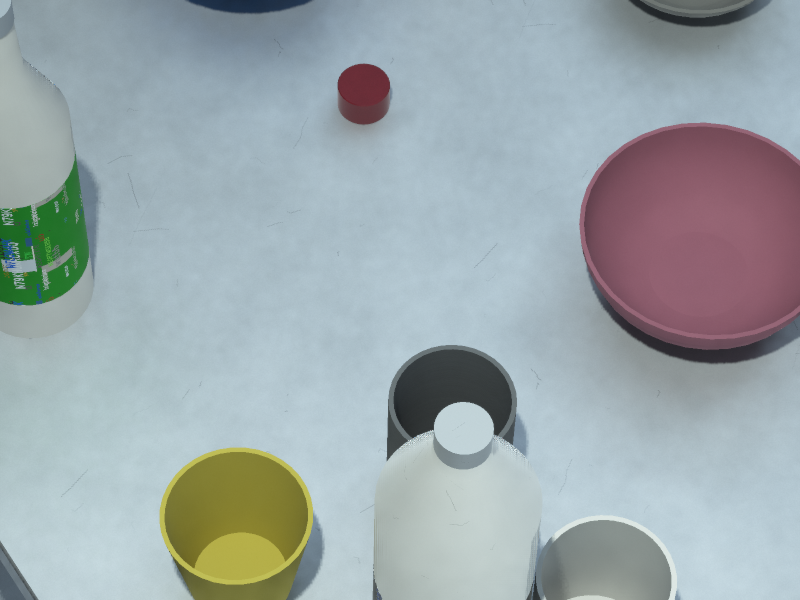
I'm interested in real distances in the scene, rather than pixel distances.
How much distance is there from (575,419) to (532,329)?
7.0 centimetres

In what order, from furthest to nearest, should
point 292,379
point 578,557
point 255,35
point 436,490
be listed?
1. point 255,35
2. point 292,379
3. point 578,557
4. point 436,490

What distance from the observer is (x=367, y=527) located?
5.810 feet

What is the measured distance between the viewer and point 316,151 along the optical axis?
1.914 meters

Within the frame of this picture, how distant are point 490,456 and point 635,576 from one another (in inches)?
10.63

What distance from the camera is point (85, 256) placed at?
1.809m

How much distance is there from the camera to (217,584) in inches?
65.42

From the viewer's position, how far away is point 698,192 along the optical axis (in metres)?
1.884

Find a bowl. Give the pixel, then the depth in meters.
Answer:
(697,235), 1.879 meters

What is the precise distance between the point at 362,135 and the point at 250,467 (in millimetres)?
300

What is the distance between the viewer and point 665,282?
6.104 ft

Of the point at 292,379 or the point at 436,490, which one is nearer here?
the point at 436,490

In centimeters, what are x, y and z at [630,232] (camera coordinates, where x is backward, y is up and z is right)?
(-187.1, 4.3, 14.8)

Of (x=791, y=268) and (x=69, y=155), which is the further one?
(x=791, y=268)

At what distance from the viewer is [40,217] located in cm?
172.4

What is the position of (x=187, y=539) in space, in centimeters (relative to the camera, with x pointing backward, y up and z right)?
(-173.1, -14.3, -12.7)

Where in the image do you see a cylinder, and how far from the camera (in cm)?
[363, 94], 191.1 cm

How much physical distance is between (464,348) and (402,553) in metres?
0.237

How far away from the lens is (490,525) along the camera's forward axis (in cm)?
148.5
